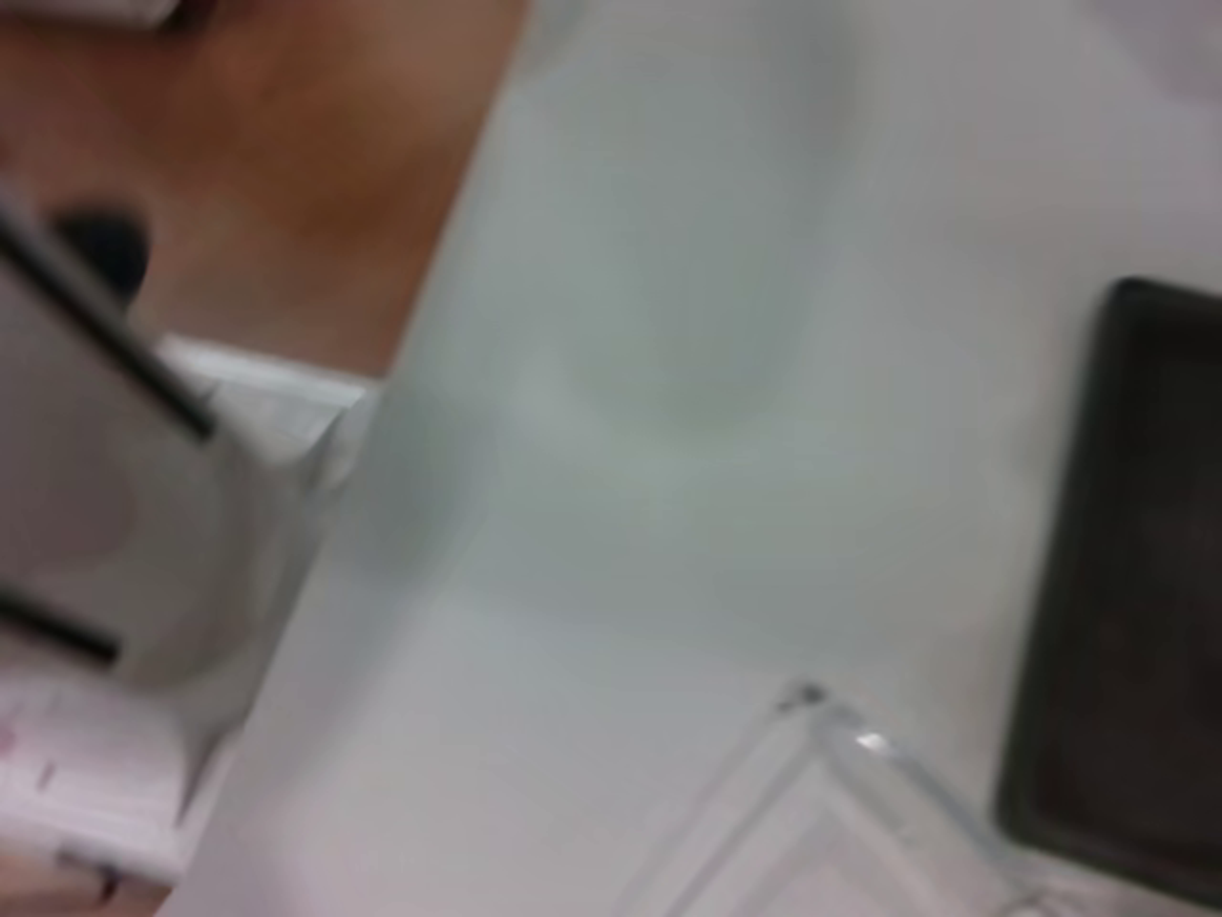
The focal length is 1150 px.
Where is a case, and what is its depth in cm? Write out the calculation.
Position in the image: (1127, 612)
Endpoints: (1108, 295), (1108, 872)
Apparent size = 872 - 295 = 577 px
Physical size ≈ 15.3 cm
Depth = focal length * physical size / apparent size = 1150 * 15.3 / 577 = 30.5 cm
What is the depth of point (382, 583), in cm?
31.1
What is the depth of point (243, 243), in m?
1.301
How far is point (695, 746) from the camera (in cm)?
29.4
